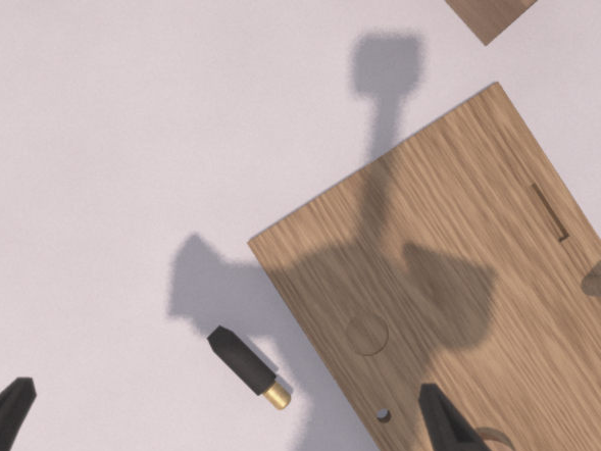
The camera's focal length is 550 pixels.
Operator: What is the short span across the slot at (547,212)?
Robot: 6 millimeters.
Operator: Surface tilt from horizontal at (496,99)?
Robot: 0°.
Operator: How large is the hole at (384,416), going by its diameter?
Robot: 7 millimeters.
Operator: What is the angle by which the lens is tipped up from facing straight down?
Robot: 4°.
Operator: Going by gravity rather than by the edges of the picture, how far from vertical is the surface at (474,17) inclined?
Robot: 0°.
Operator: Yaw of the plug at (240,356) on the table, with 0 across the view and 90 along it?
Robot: 45°.
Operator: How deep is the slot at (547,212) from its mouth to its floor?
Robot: 6 millimeters.
